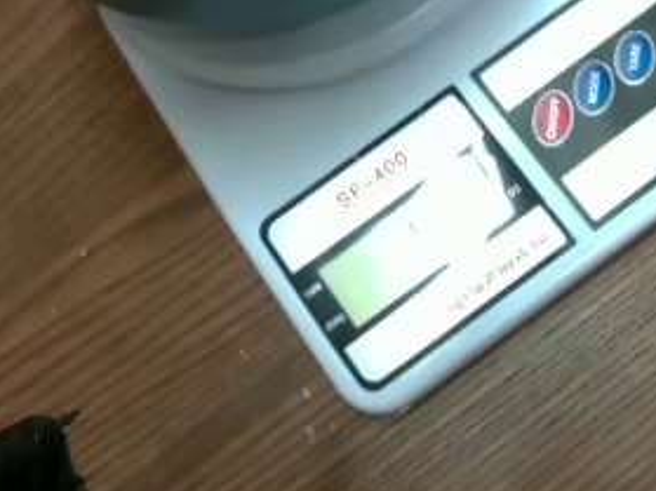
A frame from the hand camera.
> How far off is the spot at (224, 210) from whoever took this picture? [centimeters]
22.1 centimeters, roughly.
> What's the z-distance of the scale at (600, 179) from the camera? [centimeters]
19.5 centimeters, roughly.
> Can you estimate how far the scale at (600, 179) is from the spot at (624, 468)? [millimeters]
It comes to 75 millimeters.
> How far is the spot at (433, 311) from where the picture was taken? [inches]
That's 7.9 inches.
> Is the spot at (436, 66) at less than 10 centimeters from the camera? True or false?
false
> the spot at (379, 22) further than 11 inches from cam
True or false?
false
